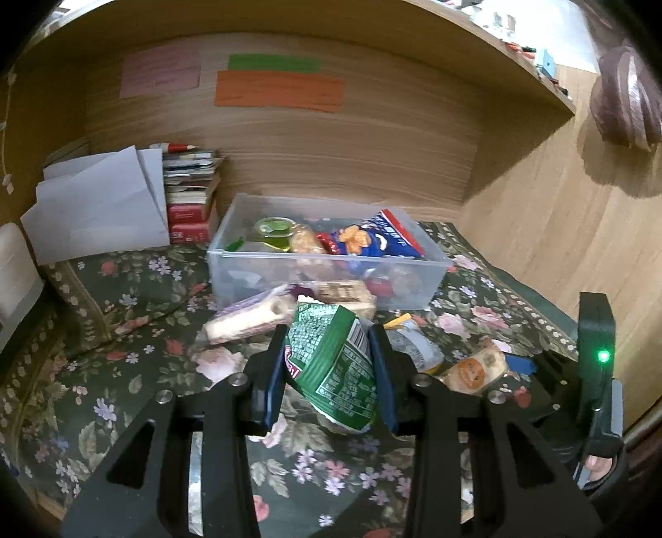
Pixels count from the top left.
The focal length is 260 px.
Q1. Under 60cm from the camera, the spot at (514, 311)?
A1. Yep.

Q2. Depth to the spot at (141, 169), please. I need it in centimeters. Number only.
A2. 22.5

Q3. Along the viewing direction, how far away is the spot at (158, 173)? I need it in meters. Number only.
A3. 0.244

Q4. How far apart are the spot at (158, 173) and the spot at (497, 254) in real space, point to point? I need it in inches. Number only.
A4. 22.9

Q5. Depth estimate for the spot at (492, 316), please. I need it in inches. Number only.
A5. 11.7

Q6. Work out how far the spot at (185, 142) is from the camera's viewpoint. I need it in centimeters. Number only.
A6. 32.4

